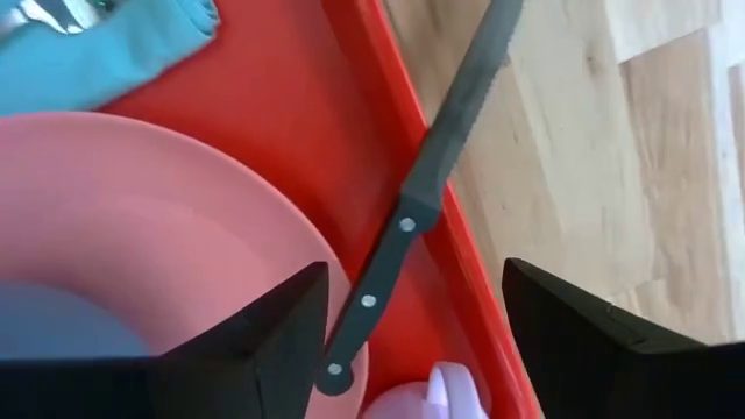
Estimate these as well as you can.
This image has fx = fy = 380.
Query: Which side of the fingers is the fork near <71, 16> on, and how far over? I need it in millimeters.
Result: Left by 139 mm.
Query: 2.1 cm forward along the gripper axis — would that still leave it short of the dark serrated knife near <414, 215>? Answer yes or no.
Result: Yes.
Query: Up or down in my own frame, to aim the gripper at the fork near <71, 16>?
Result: Up.
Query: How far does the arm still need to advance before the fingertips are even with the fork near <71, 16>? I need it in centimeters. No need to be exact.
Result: 8 cm.
